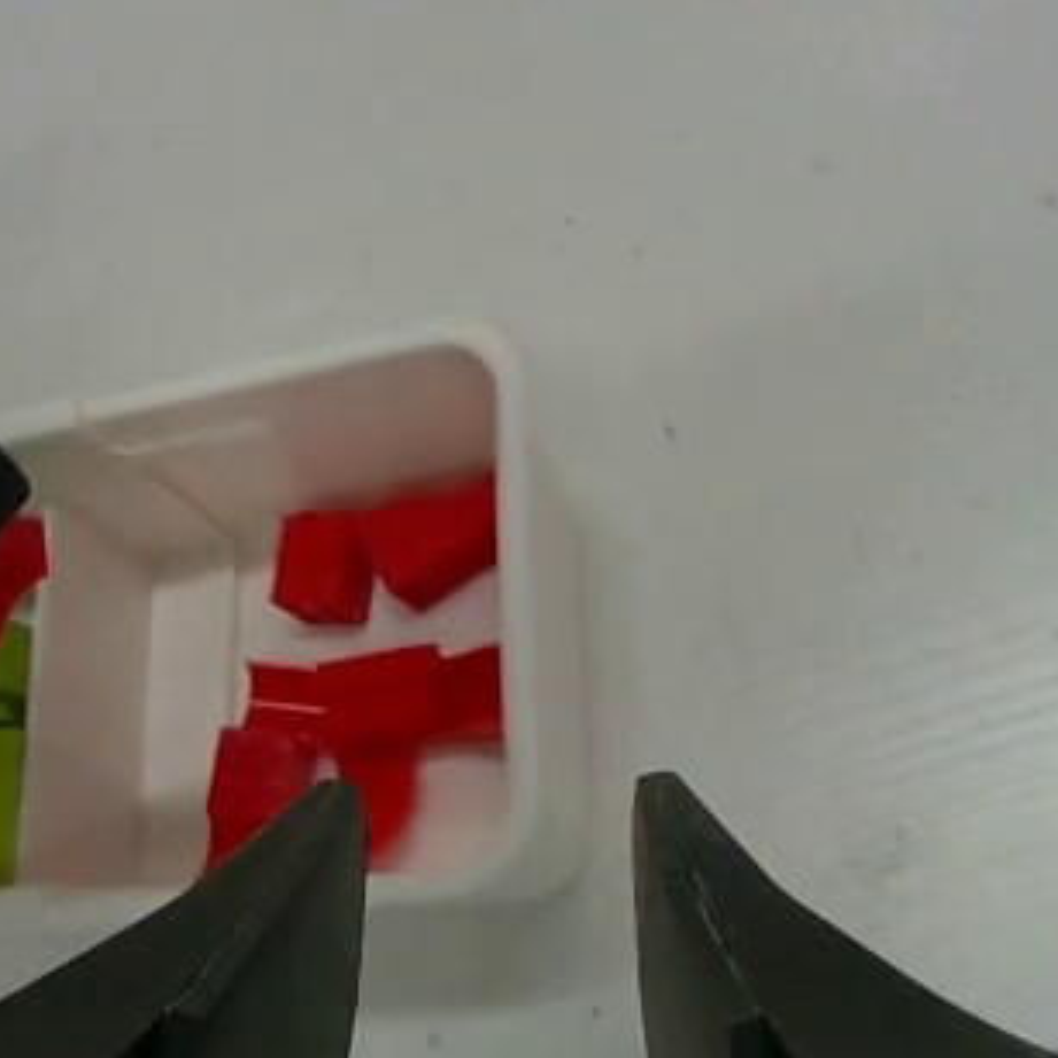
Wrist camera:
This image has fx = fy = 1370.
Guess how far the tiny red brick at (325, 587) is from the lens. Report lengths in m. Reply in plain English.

Seen from the camera, the tiny red brick at (325, 587) lies at a depth of 0.280 metres.

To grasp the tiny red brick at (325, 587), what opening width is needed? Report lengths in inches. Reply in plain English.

For the tiny red brick at (325, 587), the width is 0.7 inches.

